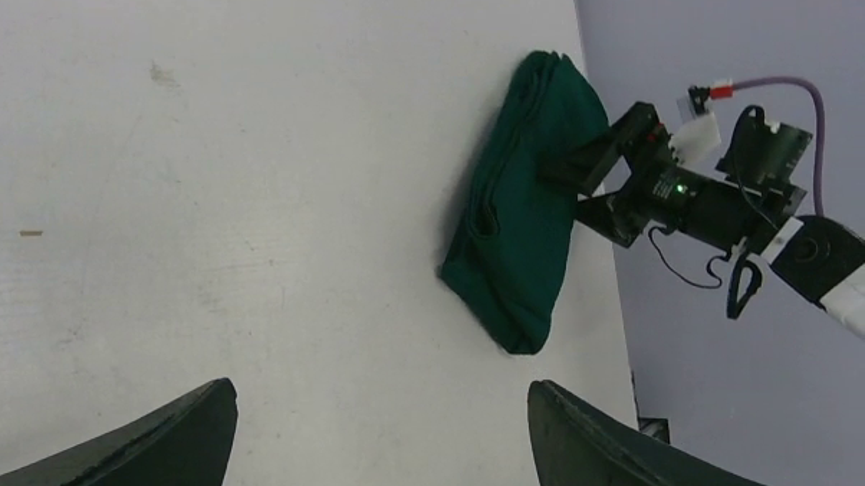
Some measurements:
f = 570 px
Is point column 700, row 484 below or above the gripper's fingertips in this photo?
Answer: below
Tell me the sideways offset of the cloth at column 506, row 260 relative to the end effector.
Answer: right 3.9 in
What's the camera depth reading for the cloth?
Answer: 20.9 in
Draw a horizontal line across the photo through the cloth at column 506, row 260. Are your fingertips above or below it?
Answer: below
